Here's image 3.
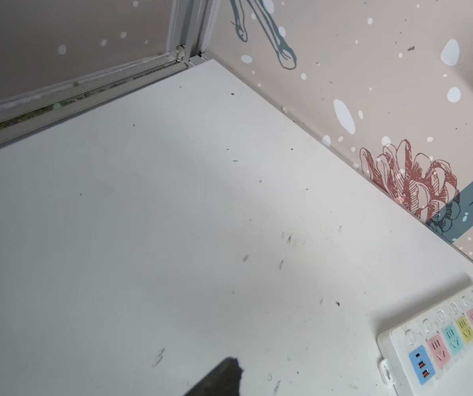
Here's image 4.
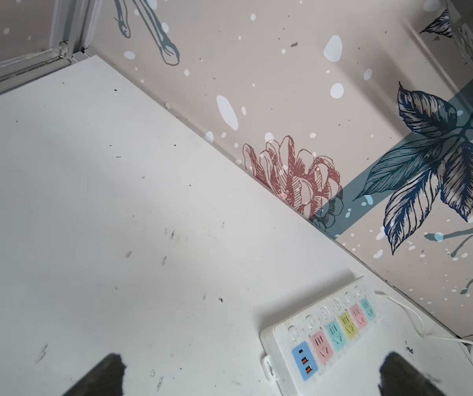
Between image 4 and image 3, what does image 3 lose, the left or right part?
Right.
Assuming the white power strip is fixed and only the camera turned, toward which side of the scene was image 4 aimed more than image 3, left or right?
Right.
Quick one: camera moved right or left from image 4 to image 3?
Left.
